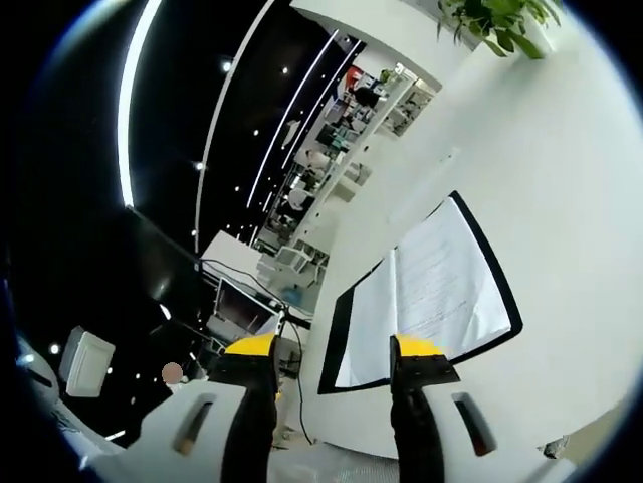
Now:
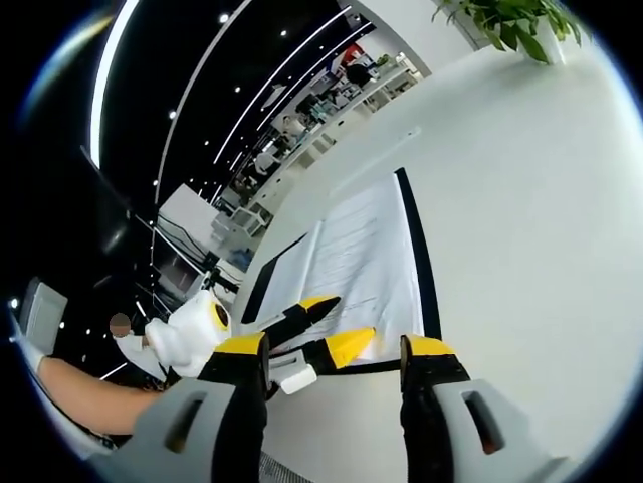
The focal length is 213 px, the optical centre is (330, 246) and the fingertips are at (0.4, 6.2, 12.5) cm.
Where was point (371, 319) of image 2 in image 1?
[469, 319]
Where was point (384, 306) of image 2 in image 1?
[474, 306]
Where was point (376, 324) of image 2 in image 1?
[474, 321]
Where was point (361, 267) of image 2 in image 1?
[446, 281]
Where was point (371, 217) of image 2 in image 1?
[443, 240]
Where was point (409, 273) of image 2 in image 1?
[490, 278]
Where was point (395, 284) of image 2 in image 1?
[481, 288]
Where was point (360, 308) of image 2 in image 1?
[457, 312]
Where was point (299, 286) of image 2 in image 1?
[392, 307]
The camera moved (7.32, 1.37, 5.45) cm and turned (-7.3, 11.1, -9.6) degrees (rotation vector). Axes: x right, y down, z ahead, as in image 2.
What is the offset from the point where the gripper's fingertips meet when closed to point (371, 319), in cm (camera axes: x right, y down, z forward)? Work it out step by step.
Match in image 1: (469, 319)
Lens distortion: too large to triangulate
Depth by eye ≈ 19.6 cm
Right of the camera ≈ 4.0 cm
Down from the camera ≈ 7.1 cm
Offset = (right, down, depth) - fingertips = (4.0, 7.1, 19.6) - (0.4, 6.2, 12.5) = (3.6, 0.9, 7.1) cm
If I closed now, would that point be between the fingertips? no
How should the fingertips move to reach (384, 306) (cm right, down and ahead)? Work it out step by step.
Match in image 1: (474, 306)
Lens distortion: too large to triangulate
Depth by eye ≈ 19.3 cm
Right of the camera ≈ 5.2 cm
Down from the camera ≈ 5.8 cm
Offset = (right, down, depth) - fingertips = (5.2, 5.8, 19.3) - (0.4, 6.2, 12.5) = (4.8, -0.4, 6.8) cm
If I closed now, would that point be between the fingertips? no
